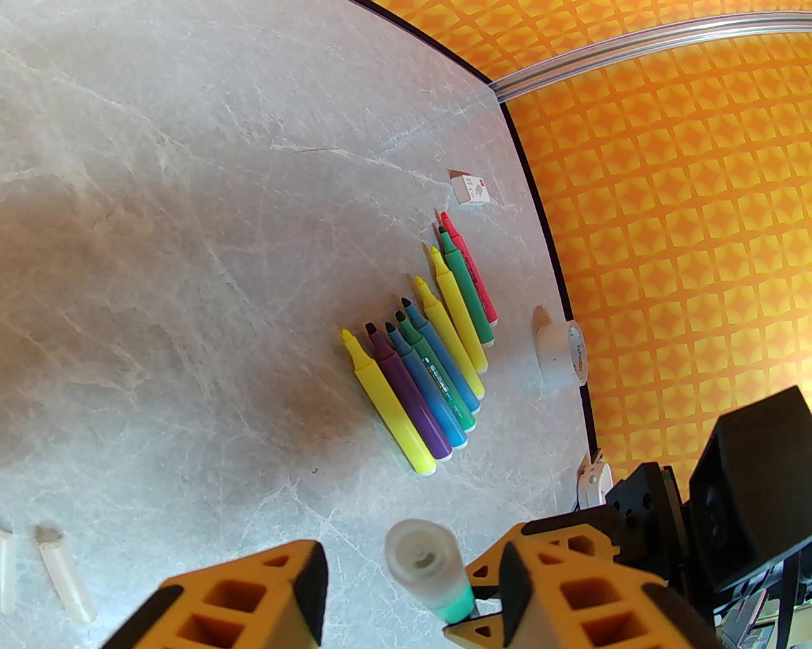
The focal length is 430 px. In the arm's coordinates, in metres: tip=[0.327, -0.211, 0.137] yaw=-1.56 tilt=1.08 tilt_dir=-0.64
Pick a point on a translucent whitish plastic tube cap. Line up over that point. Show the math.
Translucent whitish plastic tube cap: pixel (422, 558)
Where the gripper would land: (381, 537)
Error right in the image ≈ 0.002 m
Error up in the image ≈ -0.004 m
Image right, in the arm's axes = (cos(yaw), sin(yaw)) = (cos(-1.56), sin(-1.56)) = (0.011, -1.000)
Image up, in the arm's axes = (-sin(yaw), cos(yaw)) = (1.000, 0.011)
Move = error right × image right + error up × image up = 0.002 × (0.011, -1.000) + (-0.004) × (1.000, 0.011) = (-0.004, -0.002) m
Target = tip + move = (0.327, -0.211) + (-0.004, -0.002) = (0.323, -0.213) m
Distance to move = √((-0.004)² + (-0.002)²) = 0.004 m
Already lined up (within 0.02 m)? 0.004 < 0.02, so yes
